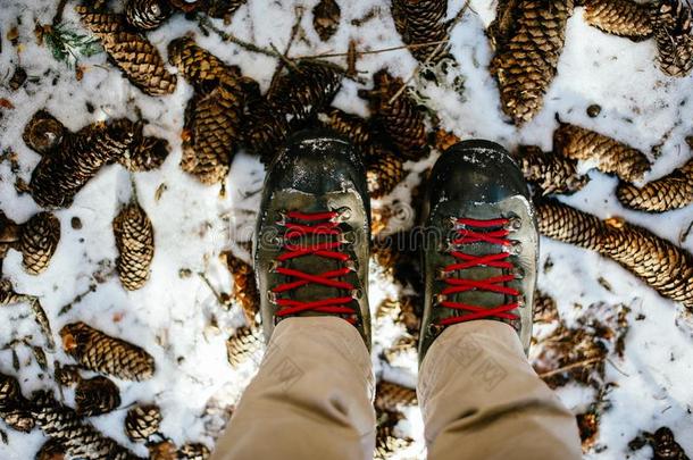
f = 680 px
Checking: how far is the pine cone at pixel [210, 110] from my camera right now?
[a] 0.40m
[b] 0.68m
b
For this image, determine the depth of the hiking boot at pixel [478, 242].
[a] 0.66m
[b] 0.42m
a
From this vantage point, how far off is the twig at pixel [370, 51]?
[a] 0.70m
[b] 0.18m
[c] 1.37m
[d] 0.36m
a
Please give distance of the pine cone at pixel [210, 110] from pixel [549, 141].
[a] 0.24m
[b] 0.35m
b
